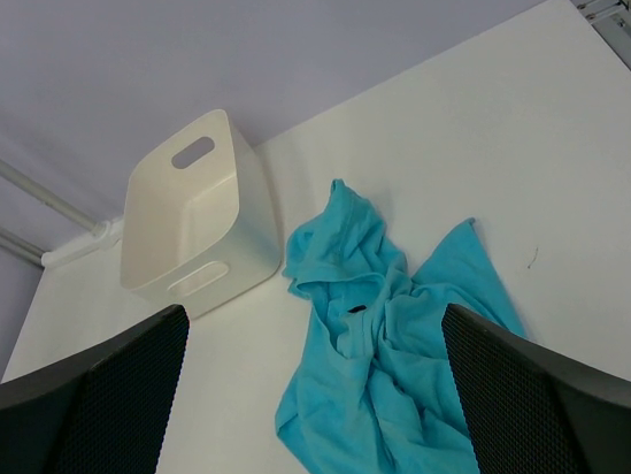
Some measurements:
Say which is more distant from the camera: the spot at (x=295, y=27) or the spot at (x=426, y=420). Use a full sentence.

Of the spot at (x=295, y=27) and the spot at (x=426, y=420), the camera is farther from the spot at (x=295, y=27).

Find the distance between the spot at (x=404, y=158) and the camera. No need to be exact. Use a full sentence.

From the viewpoint of this photo, the spot at (x=404, y=158) is 62 cm away.

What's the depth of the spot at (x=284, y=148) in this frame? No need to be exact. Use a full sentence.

From where the picture was taken, the spot at (x=284, y=148) is about 77 cm away.

